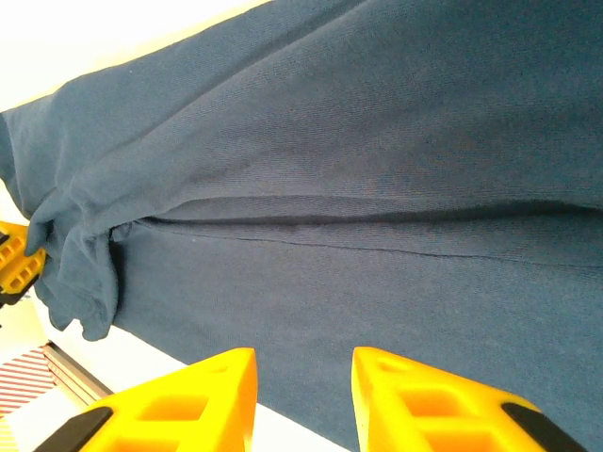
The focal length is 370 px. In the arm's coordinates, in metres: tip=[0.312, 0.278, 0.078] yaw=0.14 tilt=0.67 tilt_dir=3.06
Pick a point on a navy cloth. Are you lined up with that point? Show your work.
Navy cloth: pixel (311, 181)
Spot straight below the gripper: (407, 273)
Error right in the image ≈ -0.044 m
Error up in the image ≈ 0.031 m
Image right, in the arm's axes = (cos(yaw), sin(yaw)) = (cos(0.14), sin(0.14)) = (0.990, 0.140)
Image up, in the arm's axes = (-sin(yaw), cos(yaw)) = (-0.140, 0.990)
Move = error right * image right + error up * image up = -0.044 * (0.990, 0.140) + 0.031 * (-0.140, 0.990) = (-0.048, 0.025) m
New position = tip + move = (0.312, 0.278) + (-0.048, 0.025) = (0.264, 0.303) m
Length of the move = sqrt((-0.048)^2 + 0.025^2) = 0.054 m
Lined up (within 0.02 m)? 0.054 >= 0.02, so no
